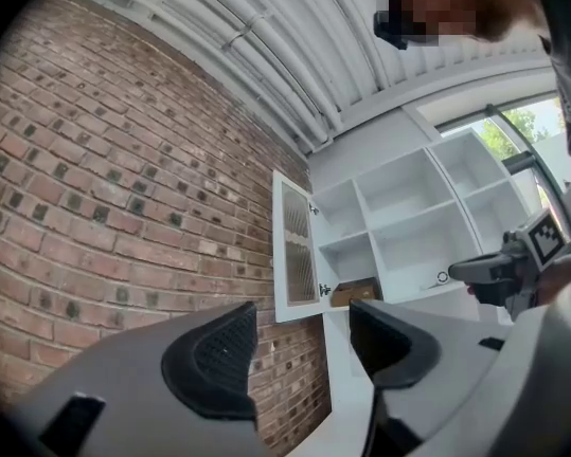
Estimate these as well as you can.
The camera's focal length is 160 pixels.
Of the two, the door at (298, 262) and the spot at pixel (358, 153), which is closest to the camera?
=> door at (298, 262)
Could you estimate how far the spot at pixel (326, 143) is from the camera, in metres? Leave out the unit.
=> 1.224
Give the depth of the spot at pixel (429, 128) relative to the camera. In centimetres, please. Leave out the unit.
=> 79.4
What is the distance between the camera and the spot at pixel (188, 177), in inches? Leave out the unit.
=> 20.1
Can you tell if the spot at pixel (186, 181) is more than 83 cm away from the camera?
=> No.
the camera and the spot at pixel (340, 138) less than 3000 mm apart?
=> Yes.
